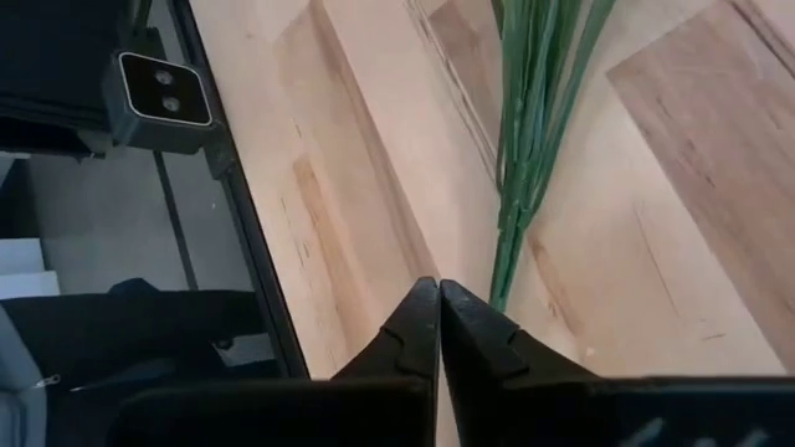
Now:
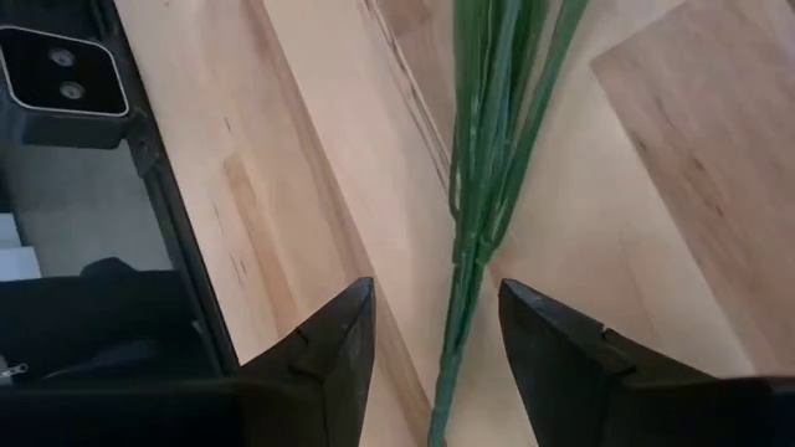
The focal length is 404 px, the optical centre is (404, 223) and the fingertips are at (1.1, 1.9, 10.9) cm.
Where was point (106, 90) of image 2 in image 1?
[195, 104]
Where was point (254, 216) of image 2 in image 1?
[319, 209]
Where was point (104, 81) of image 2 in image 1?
[194, 97]
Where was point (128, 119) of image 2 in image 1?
[211, 128]
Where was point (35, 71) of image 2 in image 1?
[144, 87]
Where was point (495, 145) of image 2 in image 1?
[533, 135]
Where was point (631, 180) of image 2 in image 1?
[640, 160]
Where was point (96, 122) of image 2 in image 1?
[187, 129]
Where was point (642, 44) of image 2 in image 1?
[645, 58]
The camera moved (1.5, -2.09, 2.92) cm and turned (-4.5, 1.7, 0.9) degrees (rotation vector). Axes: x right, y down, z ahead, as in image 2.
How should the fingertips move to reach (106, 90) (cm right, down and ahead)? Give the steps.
Same point in image 1: (195, 104)
Lens distortion: small
Without the rotation = (195, 104) rotated by (4.5, -1.7, -0.9) degrees = (171, 70)
Parallax in x = 171 - 106 = 65 px
Pixels from centre = 171 - 404 = -233 px
Depth = (focal length · move right - pixels from centre · move ahead) / parallax = (404 · 1.5 - (-233) · 2.92) / 65 = (606 - (-680.36)) / 65 = 1286.36 / 65 = 19.8 cm
Right of the camera ≈ -14.9 cm
Down from the camera ≈ -6.7 cm
From the fingertips = (right, down, depth) - fingertips = (-14.9, -6.7, 19.8) - (1.1, 1.9, 10.9) = (-16.0, -8.6, 8.9) cm
Between the fingers? no
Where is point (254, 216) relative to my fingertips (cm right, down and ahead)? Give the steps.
Same point in image 1: (319, 209)
Lens distortion: small
Without the rotation = (319, 209) rotated by (4.5, -1.7, -0.9) degrees = (305, 178)
Parallax in x = 305 - 254 = 51 px
Pixels from centre = 305 - 404 = -99 px
Depth = (focal length · move right - pixels from centre · move ahead) / parallax = (404 · 1.5 - (-99) · 2.92) / 51 = (606 - (-289.08)) / 51 = 895.08 / 51 = 17.6 cm
Right of the camera = (x - centre x) · depth / focal length = (254 - 404) · 17.6 / 404 = -6.5 cm
Down from the camera = (y - centre y) · depth / focal length = (216 - 223) · 17.6 / 404 = -0.3 cm
From the fingertips = (right, down, depth) - fingertips = (-6.5, -0.3, 17.6) - (1.1, 1.9, 10.9) = (-7.6, -2.2, 6.7) cm
Between the fingers? no
